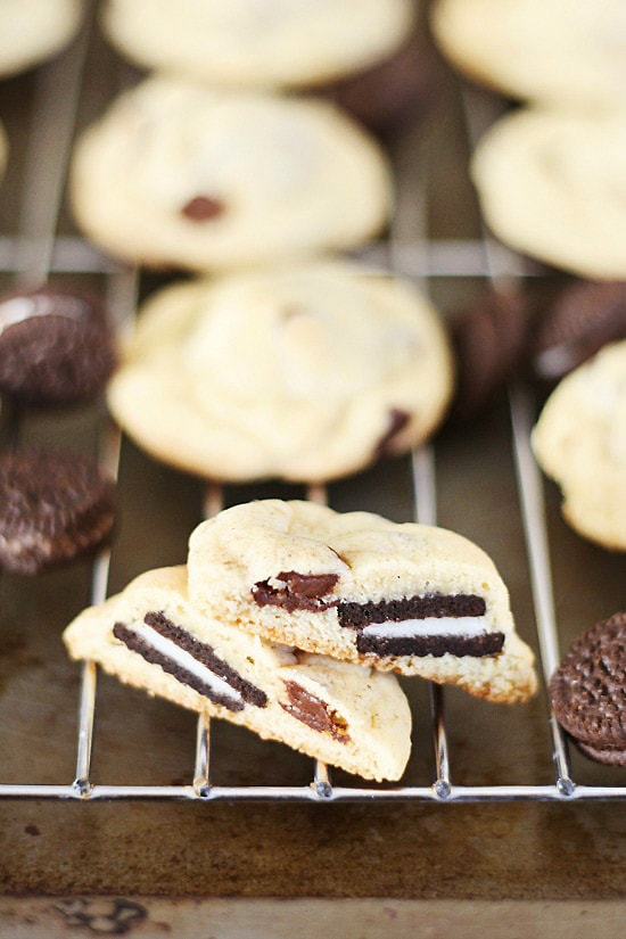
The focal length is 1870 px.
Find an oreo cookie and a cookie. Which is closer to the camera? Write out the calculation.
Oreo cookie: at (487, 348), depth ≈ 46.5 cm
Cookie: at (245, 676), depth ≈ 38.4 cm
Comparison: 38.4 < 46.5
Closer: cookie
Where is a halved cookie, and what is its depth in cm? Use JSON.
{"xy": [363, 592], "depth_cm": 37.1}
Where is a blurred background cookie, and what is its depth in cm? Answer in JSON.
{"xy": [283, 375], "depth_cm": 46.3}
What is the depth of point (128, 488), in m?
0.458
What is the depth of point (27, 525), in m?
0.417
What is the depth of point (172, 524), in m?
0.446
